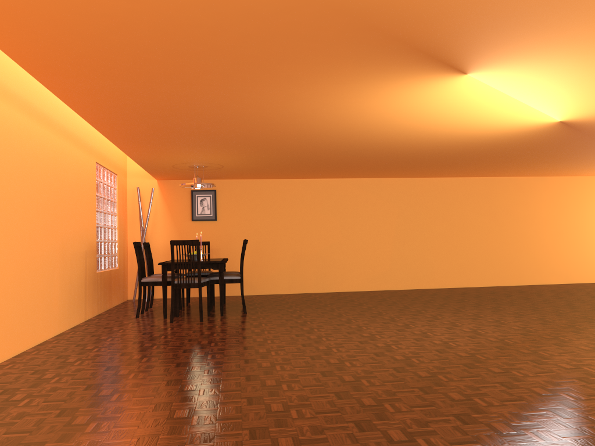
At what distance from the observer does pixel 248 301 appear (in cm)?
671

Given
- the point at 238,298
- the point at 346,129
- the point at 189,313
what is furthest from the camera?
the point at 238,298

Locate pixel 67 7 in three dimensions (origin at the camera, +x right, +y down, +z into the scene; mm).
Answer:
(-939, -877, 2099)

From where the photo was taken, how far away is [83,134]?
5349 mm

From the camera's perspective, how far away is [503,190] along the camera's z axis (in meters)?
8.13

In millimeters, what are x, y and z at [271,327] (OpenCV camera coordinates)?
(-233, 924, 4542)

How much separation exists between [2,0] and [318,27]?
1.30 m

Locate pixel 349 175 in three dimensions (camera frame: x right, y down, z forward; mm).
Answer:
(759, -691, 7520)

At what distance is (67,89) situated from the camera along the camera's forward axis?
125 inches

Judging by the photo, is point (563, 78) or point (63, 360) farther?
point (63, 360)

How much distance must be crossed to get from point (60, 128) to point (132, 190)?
2.85 meters

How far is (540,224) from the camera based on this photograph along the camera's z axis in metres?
8.17

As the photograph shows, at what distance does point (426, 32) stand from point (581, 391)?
6.06 feet

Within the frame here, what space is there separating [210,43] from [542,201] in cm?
717

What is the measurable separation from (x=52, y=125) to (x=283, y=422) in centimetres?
351

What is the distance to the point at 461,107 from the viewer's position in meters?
3.83

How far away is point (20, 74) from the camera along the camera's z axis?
3773 mm

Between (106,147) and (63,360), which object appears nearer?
(63,360)

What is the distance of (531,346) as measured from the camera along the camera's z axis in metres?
3.48

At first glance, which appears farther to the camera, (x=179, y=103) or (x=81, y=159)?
(x=81, y=159)

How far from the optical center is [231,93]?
333 cm

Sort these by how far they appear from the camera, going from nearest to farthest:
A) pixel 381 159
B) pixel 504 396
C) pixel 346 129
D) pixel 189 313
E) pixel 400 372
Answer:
pixel 504 396, pixel 400 372, pixel 346 129, pixel 189 313, pixel 381 159

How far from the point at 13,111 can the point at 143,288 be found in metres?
2.57
